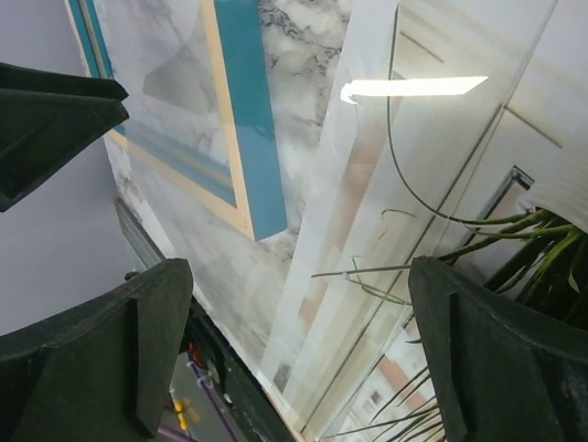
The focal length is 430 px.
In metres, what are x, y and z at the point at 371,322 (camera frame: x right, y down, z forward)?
(0.035, 0.045, 0.194)

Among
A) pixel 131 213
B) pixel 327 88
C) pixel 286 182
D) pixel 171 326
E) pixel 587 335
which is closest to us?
pixel 587 335

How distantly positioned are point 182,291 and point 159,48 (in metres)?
0.231

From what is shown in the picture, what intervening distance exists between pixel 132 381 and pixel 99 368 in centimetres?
1.7

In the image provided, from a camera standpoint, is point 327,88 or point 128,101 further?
point 128,101

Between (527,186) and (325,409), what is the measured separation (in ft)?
0.696

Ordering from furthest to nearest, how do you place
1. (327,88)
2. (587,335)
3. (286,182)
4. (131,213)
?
(131,213), (286,182), (327,88), (587,335)

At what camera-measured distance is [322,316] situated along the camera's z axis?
0.232 m

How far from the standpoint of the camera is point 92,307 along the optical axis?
10.1 cm

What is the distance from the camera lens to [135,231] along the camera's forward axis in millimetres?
663

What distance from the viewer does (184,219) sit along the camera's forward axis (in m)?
0.412

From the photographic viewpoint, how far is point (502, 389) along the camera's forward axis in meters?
0.078

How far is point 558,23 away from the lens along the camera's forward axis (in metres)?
0.089

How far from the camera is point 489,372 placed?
84mm

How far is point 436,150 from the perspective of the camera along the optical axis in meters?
0.129

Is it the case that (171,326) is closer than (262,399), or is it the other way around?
(171,326)

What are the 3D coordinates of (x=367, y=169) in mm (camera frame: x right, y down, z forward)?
(27, -19, 159)

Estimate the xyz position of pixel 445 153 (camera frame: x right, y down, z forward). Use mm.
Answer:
(45, -20, 127)

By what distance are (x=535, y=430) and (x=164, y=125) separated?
34.7cm

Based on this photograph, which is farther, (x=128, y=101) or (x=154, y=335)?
(x=128, y=101)

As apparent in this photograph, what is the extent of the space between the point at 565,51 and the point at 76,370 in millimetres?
119

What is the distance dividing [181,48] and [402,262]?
20.5 cm

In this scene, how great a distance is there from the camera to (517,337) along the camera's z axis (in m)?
0.076
